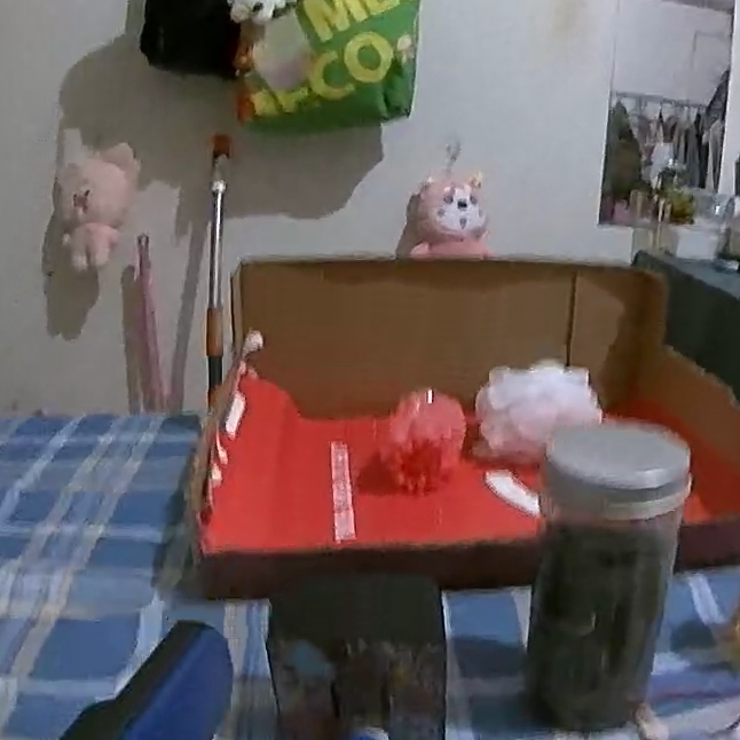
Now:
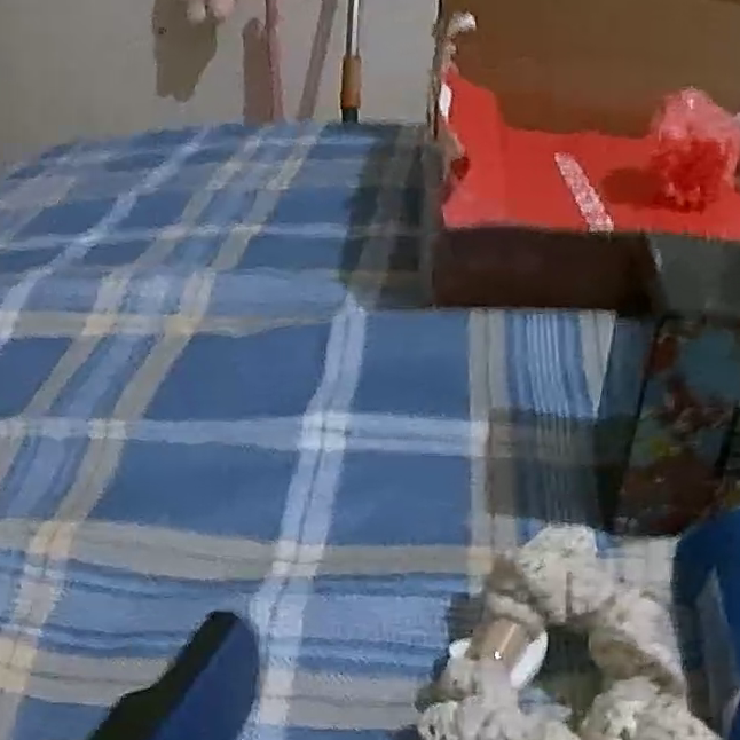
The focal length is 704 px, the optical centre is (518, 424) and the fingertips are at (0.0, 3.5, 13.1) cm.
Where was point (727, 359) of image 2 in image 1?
[312, 656]
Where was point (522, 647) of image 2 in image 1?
out of view
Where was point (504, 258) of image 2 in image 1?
[247, 568]
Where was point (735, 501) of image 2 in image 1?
[354, 730]
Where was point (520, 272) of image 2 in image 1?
[262, 575]
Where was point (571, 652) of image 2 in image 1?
out of view
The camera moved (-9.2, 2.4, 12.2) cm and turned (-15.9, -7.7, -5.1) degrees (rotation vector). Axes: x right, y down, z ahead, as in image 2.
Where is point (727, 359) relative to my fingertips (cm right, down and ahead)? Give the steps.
Same point in image 1: (312, 656)
Lens distortion: too large to triangulate
Depth ≈ 14.6 cm
Right of the camera ≈ 4.5 cm
Down from the camera ≈ -1.4 cm
From the fingertips = (right, down, depth) - fingertips = (4.5, -1.4, 14.6) - (0.0, 3.5, 13.1) = (4.5, -4.9, 1.5) cm
Between the fingers? no
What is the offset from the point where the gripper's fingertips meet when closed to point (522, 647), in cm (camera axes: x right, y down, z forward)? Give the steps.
Same point in image 1: out of view, so can't triangulate
Depth ≈ 13.3 cm
Right of the camera ≈ 0.1 cm
Down from the camera ≈ 4.4 cm
From the fingertips = (right, down, depth) - fingertips = (0.1, 4.4, 13.3) - (0.0, 3.5, 13.1) = (0.1, 0.9, 0.2) cm
Between the fingers? yes
